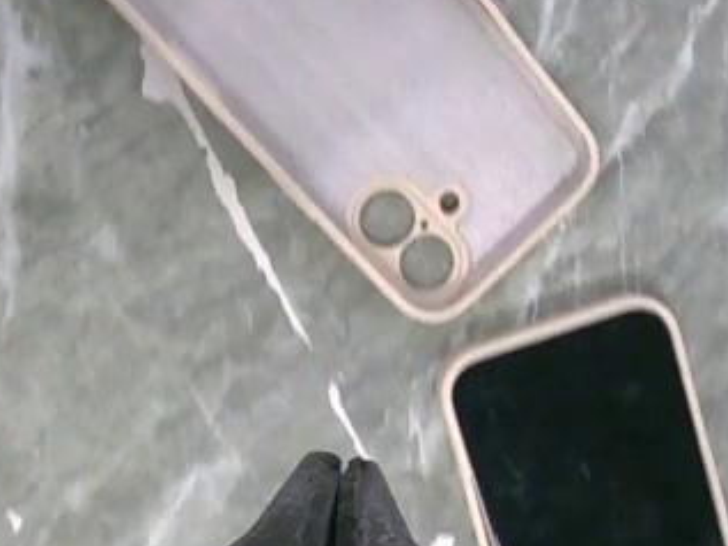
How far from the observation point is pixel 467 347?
0.295 m

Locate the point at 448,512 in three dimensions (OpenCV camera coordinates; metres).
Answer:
(0.027, 0.075, 0.303)

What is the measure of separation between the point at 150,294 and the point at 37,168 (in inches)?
1.83

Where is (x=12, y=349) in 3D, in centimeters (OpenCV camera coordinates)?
(-10.1, 2.2, 28.5)

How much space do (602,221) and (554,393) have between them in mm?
54

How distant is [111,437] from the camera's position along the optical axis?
29.0 cm

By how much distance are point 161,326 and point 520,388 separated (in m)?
0.106

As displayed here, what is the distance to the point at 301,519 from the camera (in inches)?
4.36

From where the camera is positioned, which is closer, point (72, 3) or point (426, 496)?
point (72, 3)

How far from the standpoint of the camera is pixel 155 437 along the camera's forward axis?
0.292 metres

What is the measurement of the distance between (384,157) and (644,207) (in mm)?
81

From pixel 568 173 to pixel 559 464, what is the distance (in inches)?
3.44

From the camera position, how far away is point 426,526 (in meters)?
0.303

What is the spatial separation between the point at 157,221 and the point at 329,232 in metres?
0.049

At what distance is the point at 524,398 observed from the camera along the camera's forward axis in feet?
0.954

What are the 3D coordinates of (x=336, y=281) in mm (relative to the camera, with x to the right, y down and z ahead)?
(-8, 3, 294)

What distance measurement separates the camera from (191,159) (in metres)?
0.287

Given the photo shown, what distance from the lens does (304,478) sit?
13.1 cm

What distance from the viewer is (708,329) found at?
307 millimetres
